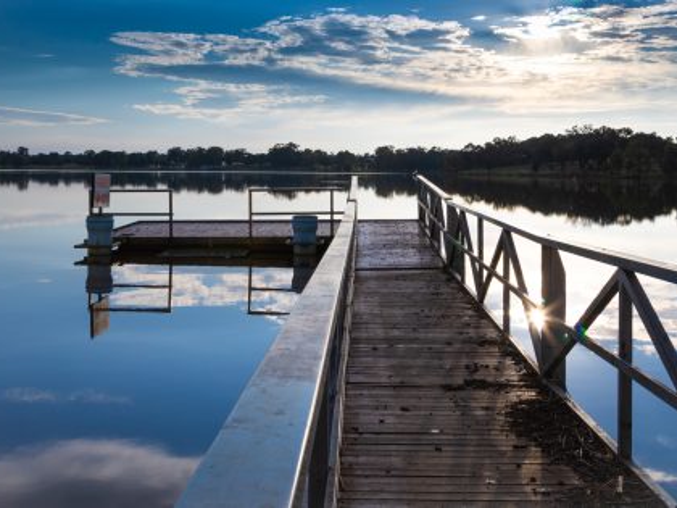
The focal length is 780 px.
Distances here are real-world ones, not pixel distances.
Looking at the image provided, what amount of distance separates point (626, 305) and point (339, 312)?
1704mm

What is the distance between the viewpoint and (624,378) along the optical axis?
4.33m

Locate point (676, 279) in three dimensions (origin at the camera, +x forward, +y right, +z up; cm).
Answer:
(351, 153, -12)

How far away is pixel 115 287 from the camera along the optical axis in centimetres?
1981

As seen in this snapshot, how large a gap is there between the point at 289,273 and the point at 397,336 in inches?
533

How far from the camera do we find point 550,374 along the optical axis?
5.74 metres

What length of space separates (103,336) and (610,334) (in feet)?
30.9

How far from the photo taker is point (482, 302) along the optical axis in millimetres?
8917

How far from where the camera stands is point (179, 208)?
60.2 metres

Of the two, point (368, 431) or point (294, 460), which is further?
point (368, 431)

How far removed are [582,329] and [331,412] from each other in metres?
2.23

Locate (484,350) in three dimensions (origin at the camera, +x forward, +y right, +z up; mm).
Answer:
(6915, 1292, -857)

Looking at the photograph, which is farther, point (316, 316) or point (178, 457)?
point (178, 457)

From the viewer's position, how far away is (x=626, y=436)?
166 inches

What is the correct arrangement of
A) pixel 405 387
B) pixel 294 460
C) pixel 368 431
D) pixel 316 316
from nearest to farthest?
pixel 294 460
pixel 316 316
pixel 368 431
pixel 405 387

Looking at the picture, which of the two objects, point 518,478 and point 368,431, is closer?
point 518,478

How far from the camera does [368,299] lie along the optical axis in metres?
9.65

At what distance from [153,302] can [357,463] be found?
556 inches

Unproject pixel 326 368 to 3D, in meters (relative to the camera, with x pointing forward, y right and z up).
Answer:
(2.24, -0.03, -0.33)

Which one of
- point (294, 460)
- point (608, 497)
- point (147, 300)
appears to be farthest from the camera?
point (147, 300)

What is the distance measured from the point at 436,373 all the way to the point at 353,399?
0.94m

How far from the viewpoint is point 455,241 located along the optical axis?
35.7 feet

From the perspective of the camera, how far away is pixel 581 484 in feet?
12.9
